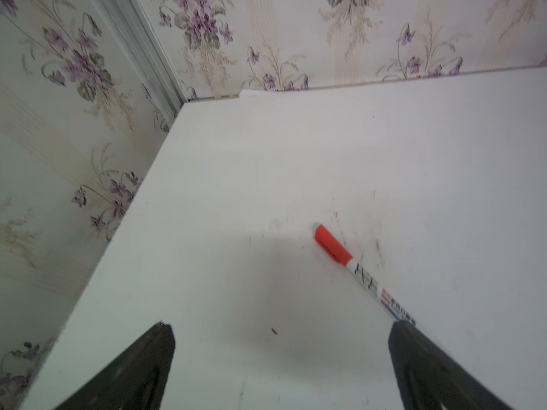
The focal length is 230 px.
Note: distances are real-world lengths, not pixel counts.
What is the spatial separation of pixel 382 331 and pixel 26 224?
36.7 centimetres

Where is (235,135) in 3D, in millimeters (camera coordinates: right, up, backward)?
(-57, 98, -346)

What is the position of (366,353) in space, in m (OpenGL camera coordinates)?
(0.069, -0.104, -0.170)

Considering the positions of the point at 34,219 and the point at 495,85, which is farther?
the point at 495,85

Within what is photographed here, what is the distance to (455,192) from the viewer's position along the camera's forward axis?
224 mm

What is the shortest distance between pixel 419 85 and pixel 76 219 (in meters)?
0.50

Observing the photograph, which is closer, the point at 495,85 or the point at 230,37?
the point at 495,85

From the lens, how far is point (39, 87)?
27.0 centimetres

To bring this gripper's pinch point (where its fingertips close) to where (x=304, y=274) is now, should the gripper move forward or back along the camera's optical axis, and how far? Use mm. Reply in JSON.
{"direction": "forward", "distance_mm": 115}

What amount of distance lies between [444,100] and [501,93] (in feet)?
0.22

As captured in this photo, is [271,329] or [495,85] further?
[495,85]

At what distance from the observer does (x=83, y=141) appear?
31.5cm

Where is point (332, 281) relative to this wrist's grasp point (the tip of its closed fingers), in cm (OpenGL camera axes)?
(4.8, -1.4, -10.7)

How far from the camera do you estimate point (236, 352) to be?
0.19 meters

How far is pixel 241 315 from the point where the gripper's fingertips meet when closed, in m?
0.12

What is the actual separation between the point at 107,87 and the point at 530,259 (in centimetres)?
52.4

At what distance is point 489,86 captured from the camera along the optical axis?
29.5 cm

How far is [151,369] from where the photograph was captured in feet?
0.27

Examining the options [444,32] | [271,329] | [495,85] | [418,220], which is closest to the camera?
[271,329]

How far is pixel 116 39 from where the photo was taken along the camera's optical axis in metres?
0.36

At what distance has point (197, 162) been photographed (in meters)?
0.33

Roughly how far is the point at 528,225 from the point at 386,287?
13.7 centimetres

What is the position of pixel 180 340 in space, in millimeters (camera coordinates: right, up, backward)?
(-81, -110, -205)

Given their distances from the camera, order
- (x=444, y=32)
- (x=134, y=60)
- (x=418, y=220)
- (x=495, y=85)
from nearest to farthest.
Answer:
(x=418, y=220) → (x=495, y=85) → (x=444, y=32) → (x=134, y=60)

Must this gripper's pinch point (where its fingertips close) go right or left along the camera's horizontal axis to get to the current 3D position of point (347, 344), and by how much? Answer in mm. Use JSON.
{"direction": "right", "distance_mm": 53}

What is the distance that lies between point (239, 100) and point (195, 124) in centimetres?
8.5

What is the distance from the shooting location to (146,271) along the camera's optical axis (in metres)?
0.25
